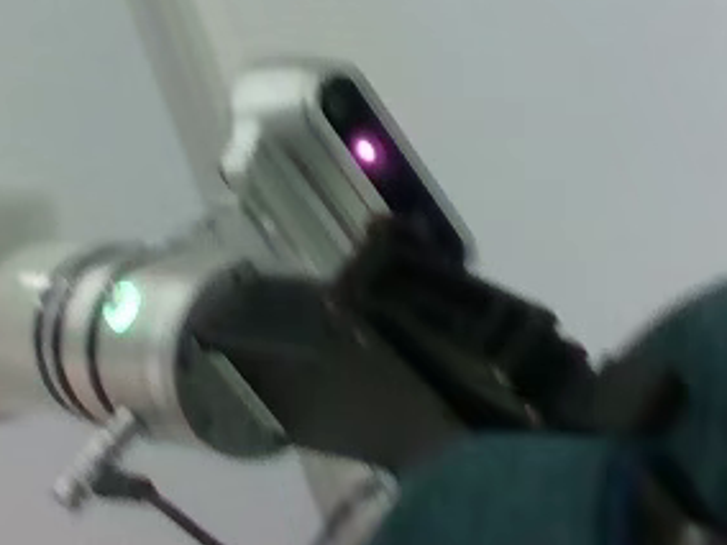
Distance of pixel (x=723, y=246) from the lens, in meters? About 0.791 meters.
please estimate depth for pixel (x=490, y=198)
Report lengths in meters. Maybe 0.972 meters.
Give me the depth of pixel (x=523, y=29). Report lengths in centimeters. I'd say 87.3 centimeters.
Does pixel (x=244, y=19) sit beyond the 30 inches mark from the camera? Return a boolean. True
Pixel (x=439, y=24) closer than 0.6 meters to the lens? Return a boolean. False
